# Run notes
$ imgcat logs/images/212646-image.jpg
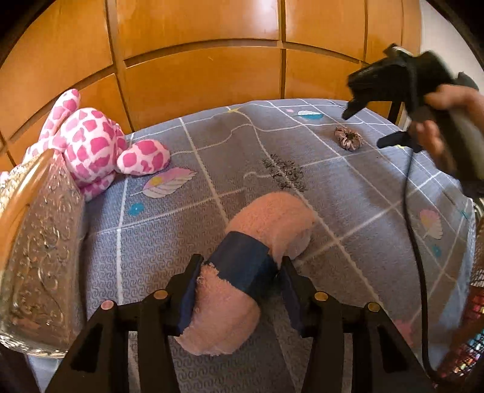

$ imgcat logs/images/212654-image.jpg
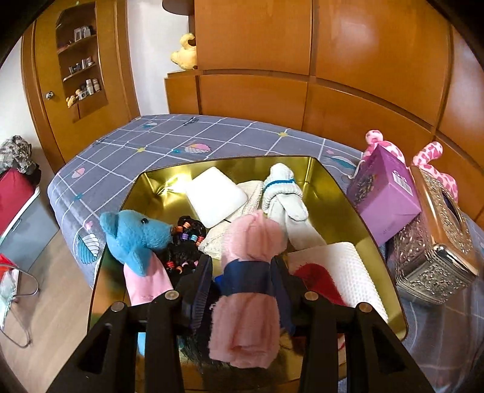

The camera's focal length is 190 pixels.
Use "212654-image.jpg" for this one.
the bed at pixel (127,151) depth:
43.2 cm
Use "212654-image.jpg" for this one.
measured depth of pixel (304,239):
20.3 cm
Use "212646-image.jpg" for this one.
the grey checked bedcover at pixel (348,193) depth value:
18.5 cm
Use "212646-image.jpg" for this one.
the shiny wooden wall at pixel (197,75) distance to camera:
32.2 cm
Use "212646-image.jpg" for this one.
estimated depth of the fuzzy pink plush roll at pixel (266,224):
11.4 cm
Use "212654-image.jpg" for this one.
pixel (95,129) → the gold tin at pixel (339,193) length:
189.0 cm
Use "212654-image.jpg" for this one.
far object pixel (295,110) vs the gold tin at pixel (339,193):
pixel (295,110)
